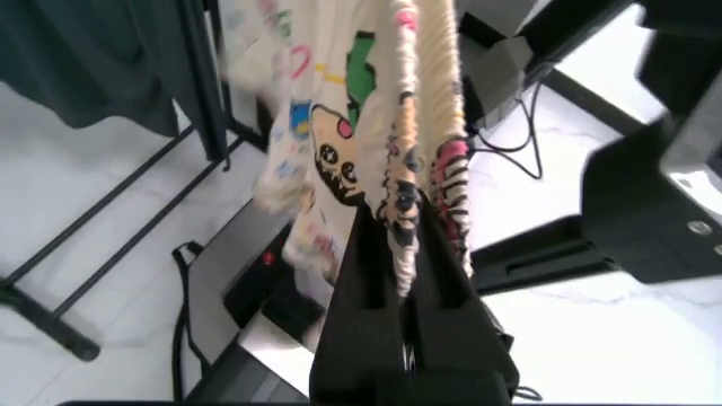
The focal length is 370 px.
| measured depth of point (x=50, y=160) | 102.9 cm |
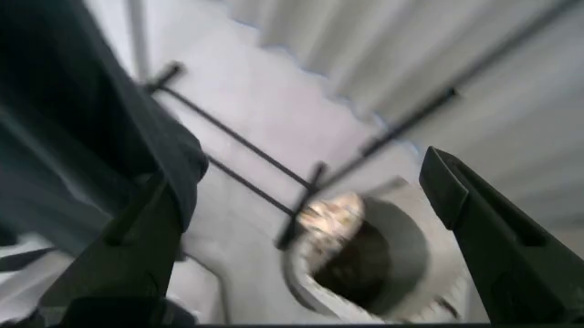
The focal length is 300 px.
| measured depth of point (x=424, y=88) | 123.8 cm |
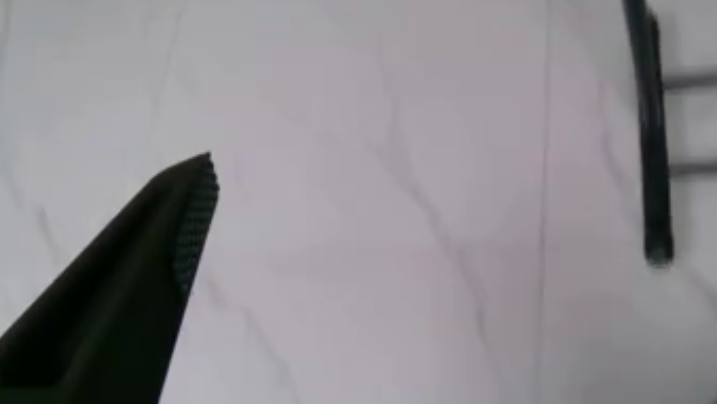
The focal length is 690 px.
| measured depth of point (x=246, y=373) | 112.1 cm |
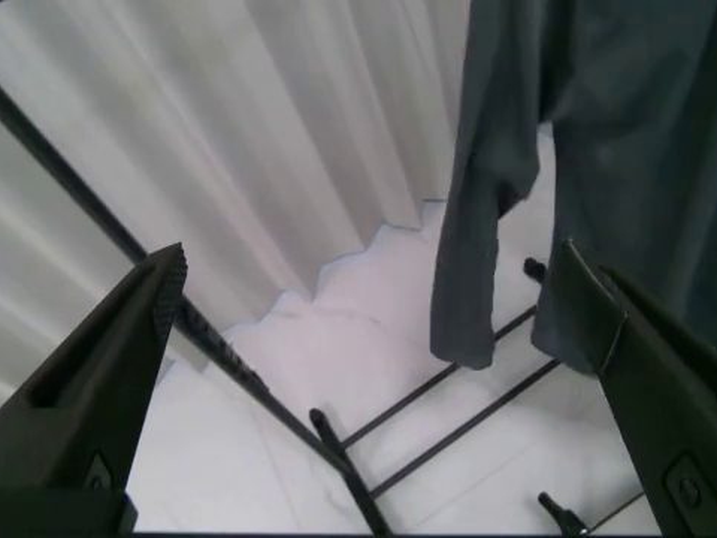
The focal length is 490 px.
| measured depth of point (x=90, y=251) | 112.4 cm |
